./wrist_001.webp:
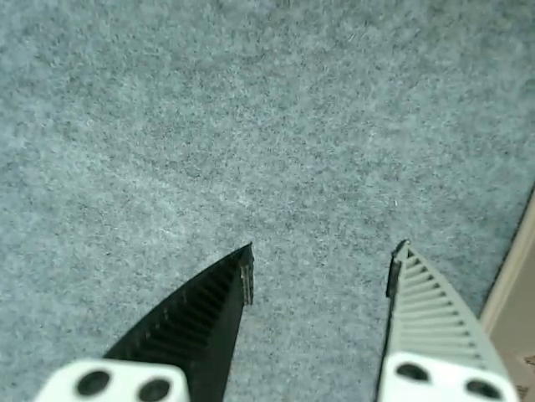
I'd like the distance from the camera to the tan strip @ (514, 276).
Around 17.3 cm
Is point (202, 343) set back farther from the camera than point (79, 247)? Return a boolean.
False
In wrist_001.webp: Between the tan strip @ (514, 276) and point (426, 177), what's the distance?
Around 6.3 cm
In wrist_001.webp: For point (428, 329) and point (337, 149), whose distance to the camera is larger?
Point (337, 149)
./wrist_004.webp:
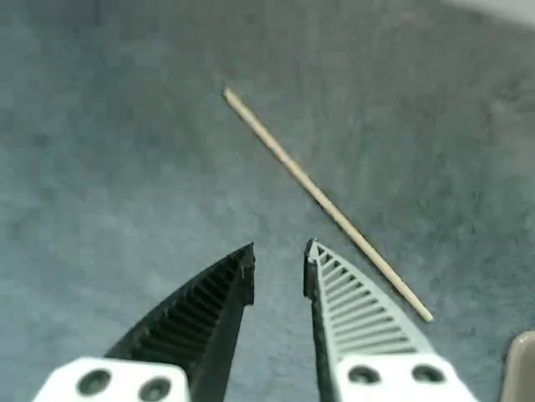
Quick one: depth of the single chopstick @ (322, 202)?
Around 23.7 cm
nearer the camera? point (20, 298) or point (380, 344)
Point (380, 344)
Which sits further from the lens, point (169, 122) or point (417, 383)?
Point (169, 122)
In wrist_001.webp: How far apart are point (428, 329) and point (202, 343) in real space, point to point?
Around 5.2 cm
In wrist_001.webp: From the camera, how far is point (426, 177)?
Around 16.6 cm
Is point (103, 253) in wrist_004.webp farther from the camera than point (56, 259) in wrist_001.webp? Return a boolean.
True
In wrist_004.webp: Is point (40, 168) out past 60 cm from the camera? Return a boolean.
False
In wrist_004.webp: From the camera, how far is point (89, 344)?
Around 21.4 cm
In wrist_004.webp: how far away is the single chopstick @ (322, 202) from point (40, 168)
Around 18.0 cm
